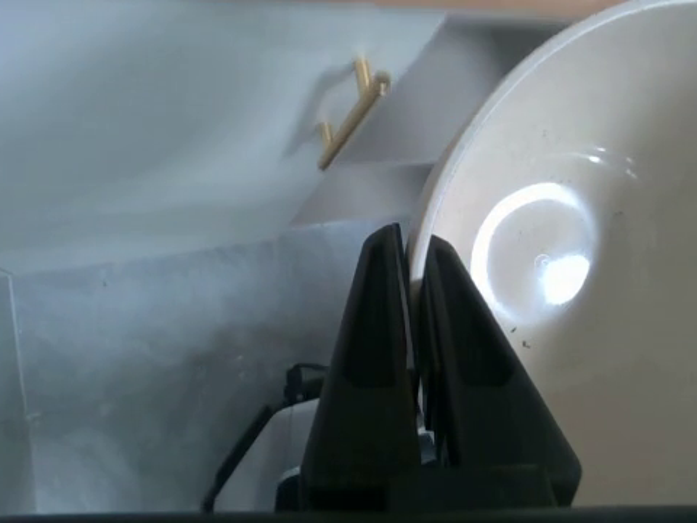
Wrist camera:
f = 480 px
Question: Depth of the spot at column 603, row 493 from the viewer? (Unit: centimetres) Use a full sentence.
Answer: The spot at column 603, row 493 appears at a camera distance of 14 cm.

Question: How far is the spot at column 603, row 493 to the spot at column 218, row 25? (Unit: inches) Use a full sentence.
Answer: The 3D distance between the spot at column 603, row 493 and the spot at column 218, row 25 comes to 9 in.

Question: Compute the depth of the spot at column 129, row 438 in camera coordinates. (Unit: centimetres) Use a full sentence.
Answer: From where the picture was taken, the spot at column 129, row 438 is about 83 cm away.

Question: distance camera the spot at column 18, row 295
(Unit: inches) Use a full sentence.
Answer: The spot at column 18, row 295 sits 31 in from the camera.

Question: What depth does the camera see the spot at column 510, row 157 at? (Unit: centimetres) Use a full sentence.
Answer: The estimated depth of the spot at column 510, row 157 from the camera is 14 cm.

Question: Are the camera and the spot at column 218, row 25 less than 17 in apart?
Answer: yes

